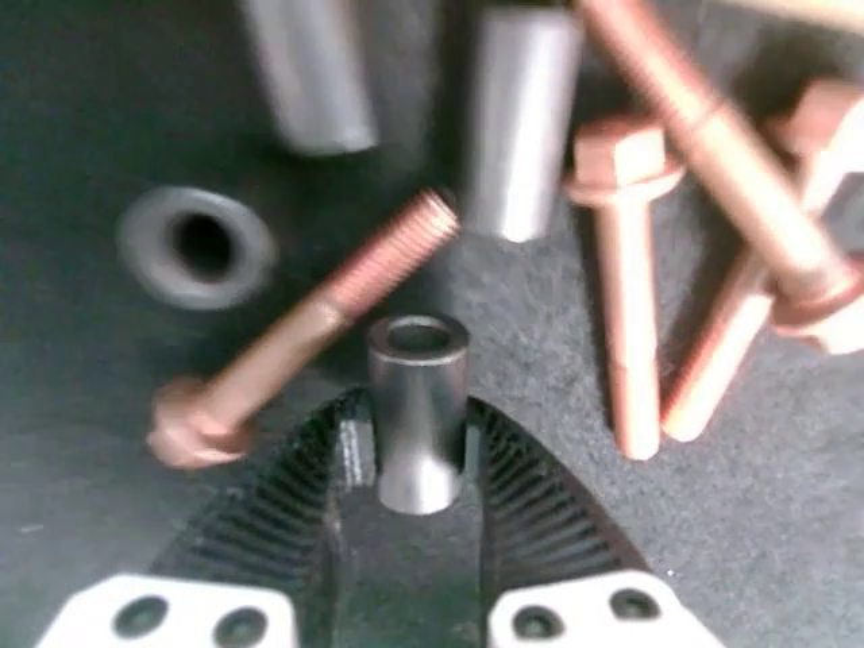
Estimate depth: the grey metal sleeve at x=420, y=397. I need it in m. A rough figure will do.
The grey metal sleeve at x=420, y=397 lies at roughly 0.11 m from the camera.
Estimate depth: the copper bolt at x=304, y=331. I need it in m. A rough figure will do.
The copper bolt at x=304, y=331 lies at roughly 0.13 m from the camera.
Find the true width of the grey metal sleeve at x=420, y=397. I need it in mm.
To grasp the grey metal sleeve at x=420, y=397, the gripper must open about 18 mm.
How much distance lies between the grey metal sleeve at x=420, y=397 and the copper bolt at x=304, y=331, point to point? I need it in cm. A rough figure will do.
As the crow flies, the grey metal sleeve at x=420, y=397 to the copper bolt at x=304, y=331 is 3 cm.
